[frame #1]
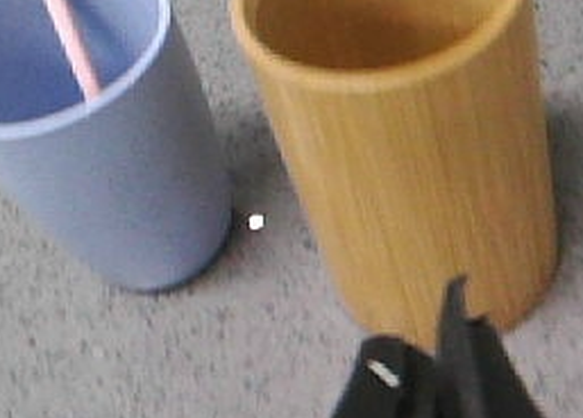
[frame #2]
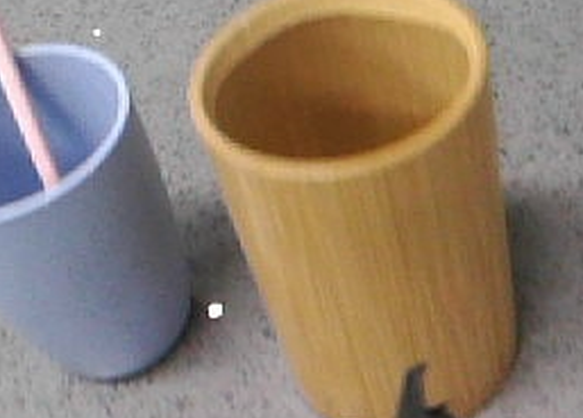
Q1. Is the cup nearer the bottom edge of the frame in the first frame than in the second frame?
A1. No

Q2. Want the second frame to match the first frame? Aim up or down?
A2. Down

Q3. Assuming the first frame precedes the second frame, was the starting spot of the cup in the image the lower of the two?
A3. No

